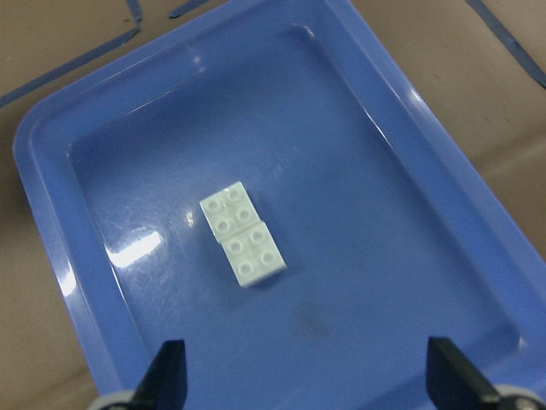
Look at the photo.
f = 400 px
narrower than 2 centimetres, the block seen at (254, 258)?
Nope
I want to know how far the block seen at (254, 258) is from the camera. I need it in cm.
Around 25.6 centimetres
